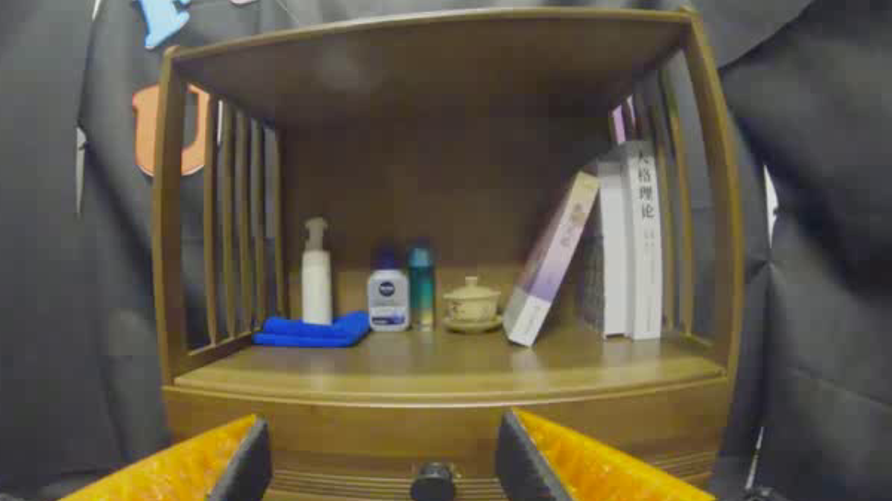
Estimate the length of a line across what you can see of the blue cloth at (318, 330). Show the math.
Actual size ~ 14.7 cm
Edges: (254, 335), (367, 328)
Apparent size = sqrt((367 - 254)**2 + (335 - 328)**2) = 113 px
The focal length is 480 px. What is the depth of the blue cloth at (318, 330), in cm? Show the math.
Depth = focal length * actual size / apparent size = 480 * 14.7 / 113 = 62.4 cm
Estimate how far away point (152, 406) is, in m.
1.053
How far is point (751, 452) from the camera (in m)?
0.800
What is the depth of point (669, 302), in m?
0.486
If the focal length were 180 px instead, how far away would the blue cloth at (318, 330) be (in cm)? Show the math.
Depth = focal length * actual size / apparent size = 180 * 14.7 / 113 = 23.4 cm
